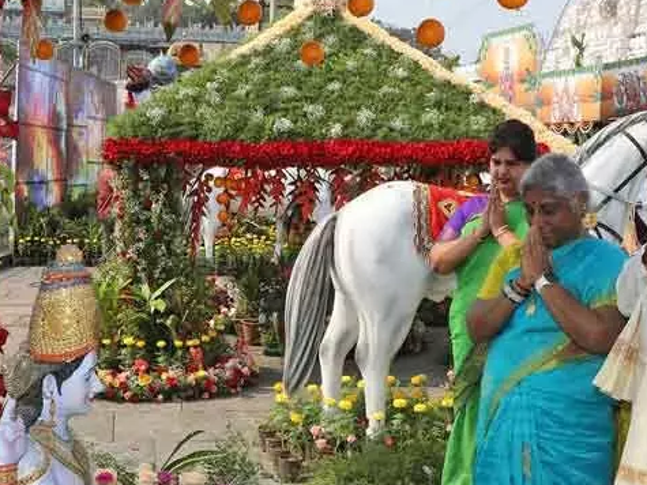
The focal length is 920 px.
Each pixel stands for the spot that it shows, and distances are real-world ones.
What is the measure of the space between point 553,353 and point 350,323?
10.4ft

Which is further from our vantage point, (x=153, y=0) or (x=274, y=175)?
(x=153, y=0)

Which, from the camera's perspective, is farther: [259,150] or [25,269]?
[25,269]

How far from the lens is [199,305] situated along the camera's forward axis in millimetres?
8386

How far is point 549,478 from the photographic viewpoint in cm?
326

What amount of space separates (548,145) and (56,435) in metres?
5.98

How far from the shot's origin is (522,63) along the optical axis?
1058 inches

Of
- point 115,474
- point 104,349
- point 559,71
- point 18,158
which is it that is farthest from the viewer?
point 559,71

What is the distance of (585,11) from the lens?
132ft

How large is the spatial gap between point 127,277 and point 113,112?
14877 mm

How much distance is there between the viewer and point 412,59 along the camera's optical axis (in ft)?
27.0

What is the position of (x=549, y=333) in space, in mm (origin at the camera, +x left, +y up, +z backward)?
(-793, -319, -3342)

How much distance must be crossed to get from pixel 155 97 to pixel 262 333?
298 cm

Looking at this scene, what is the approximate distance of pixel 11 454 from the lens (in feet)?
8.25

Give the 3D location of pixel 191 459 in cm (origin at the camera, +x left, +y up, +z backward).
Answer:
(59, -96, -409)

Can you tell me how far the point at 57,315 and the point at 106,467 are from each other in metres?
1.59

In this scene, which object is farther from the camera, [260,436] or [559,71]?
[559,71]

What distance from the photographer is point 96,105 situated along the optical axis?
20.5m

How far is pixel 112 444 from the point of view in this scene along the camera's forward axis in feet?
20.8

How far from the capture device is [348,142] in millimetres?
7663

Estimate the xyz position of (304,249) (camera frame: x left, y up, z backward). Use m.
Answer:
(0.14, -0.05, -6.68)

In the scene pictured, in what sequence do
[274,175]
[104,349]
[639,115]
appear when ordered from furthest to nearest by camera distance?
[274,175] → [104,349] → [639,115]

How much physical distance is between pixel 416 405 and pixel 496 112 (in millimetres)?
2883
